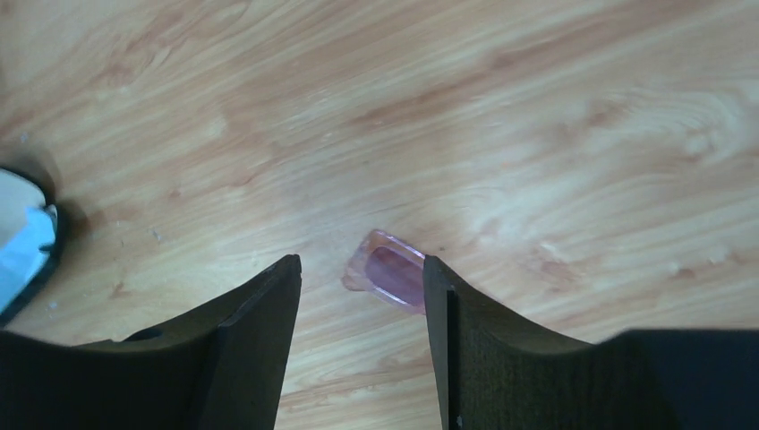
Query: How far ahead along the tool axis is the light blue cloth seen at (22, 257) from the TCP?
Result: 0.099 m
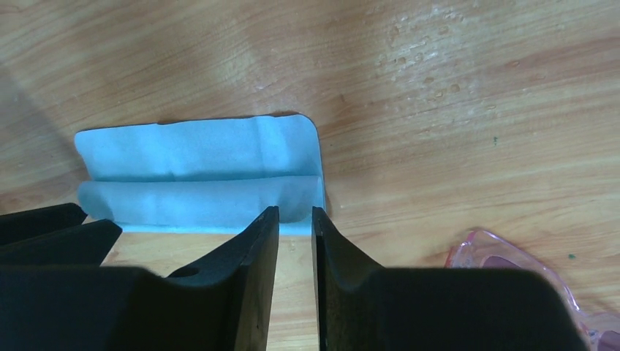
Query: How far ahead along the tool axis is the light blue cloth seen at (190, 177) from the TCP?
Result: 0.030 m
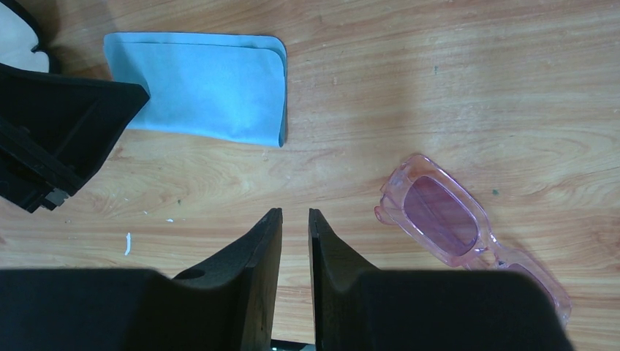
Query: How far ahead along the tool axis is the light blue cloth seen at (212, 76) from the TCP?
Result: 0.102 m
